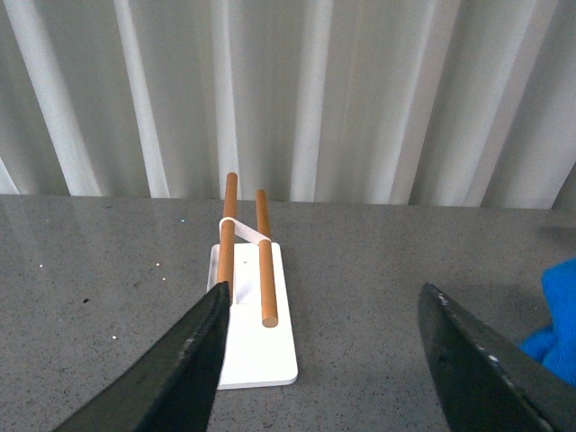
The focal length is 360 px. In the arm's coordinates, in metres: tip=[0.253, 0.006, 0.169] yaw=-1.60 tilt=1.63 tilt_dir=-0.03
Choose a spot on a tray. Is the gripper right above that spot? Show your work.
Tray: at (256, 352)
Where the gripper would land: below the picture
Error right in the picture ~ -0.038 m
Error up in the picture ~ 0.224 m
Picture right, in the arm's axes = (cos(yaw), sin(yaw)) = (cos(-1.60), sin(-1.60)) = (-0.029, -1.000)
Picture up, in the arm's axes = (-sin(yaw), cos(yaw)) = (1.000, -0.029)
Move = error right * picture right + error up * picture up = -0.038 * (-0.029, -1.000) + 0.224 * (1.000, -0.029) = (0.225, 0.032) m
Goal = tip + move = (0.253, 0.006) + (0.225, 0.032) = (0.478, 0.038) m
Distance to move = sqrt(0.225**2 + 0.032**2) = 0.227 m
Lined up (within 0.02 m)? 0.227 >= 0.02, so no
